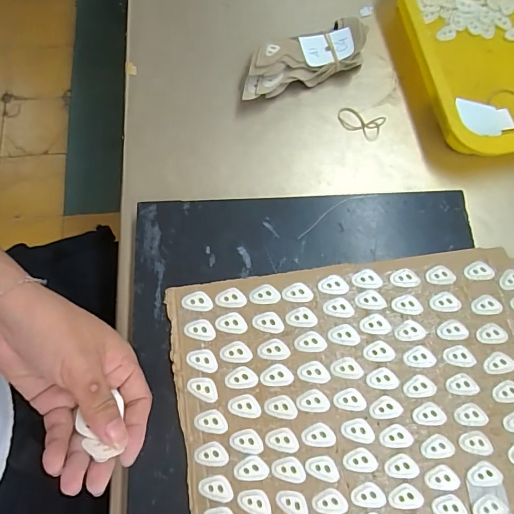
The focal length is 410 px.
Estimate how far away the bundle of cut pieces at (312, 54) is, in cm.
42.4
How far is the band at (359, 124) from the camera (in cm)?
42.3
